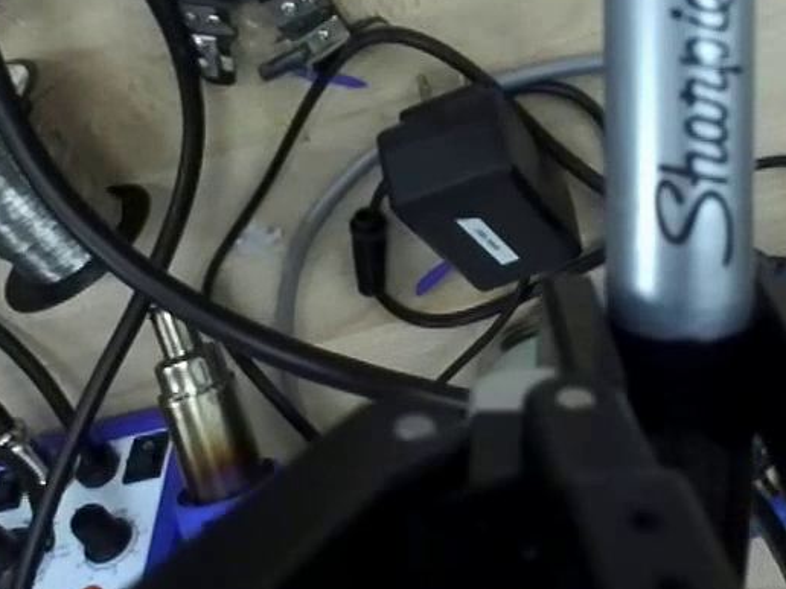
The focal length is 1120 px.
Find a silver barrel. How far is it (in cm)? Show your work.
Pixel: (675, 277)
Edge pixels: (607, 12), (754, 14)
Apparent size = √((754 − 607)² + (14 − 12)²) = 147 px
Actual size ≈ 1.9 cm
Distance = focal length × actual size / apparent size = 1120 × 1.9 / 147 = 14.5 cm
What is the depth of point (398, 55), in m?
0.341
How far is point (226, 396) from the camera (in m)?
0.350
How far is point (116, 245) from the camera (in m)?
0.280
